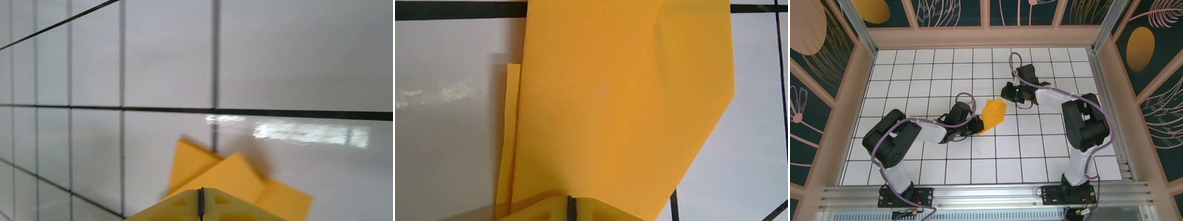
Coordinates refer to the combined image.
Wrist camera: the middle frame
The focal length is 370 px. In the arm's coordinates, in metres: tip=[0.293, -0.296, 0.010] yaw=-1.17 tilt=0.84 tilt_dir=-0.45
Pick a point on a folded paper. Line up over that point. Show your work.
Folded paper: pixel (628, 44)
Where the gripper would land: (560, 212)
Gap right in the picture ≈ 0.023 m
Gap up in the picture ≈ 0.047 m
Picture right, in the arm's axes = (cos(yaw), sin(yaw)) = (cos(-1.17), sin(-1.17)) = (0.390, -0.921)
Picture up, in the arm's axes = (-sin(yaw), cos(yaw)) = (0.921, 0.390)
Move = gap right × picture right + gap up × picture up = 0.023 × (0.390, -0.921) + 0.047 × (0.921, 0.390) = (0.052, -0.003) m
New position = tip + move = (0.293, -0.296) + (0.052, -0.003) = (0.345, -0.299) m
Length of the move = √(0.052² + (-0.003)²) = 0.052 m
Lined up already (within 0.02 m)? 0.052 ≥ 0.02, so no
